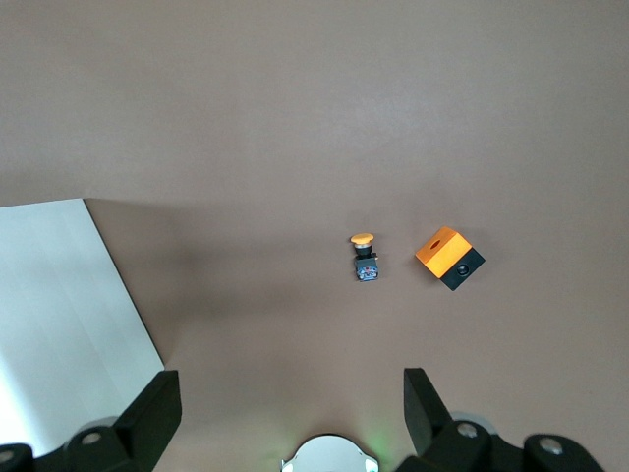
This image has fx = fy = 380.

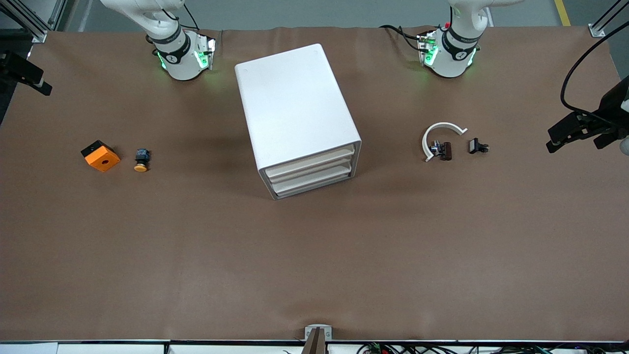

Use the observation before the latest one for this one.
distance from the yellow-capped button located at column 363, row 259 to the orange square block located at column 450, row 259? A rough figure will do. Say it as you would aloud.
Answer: one hundred thirty-nine millimetres
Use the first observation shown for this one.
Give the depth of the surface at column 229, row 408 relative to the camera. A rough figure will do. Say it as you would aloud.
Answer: seven hundred thirty-four millimetres
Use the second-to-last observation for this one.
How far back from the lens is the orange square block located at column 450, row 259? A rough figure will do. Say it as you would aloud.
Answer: five hundred eighty-eight millimetres
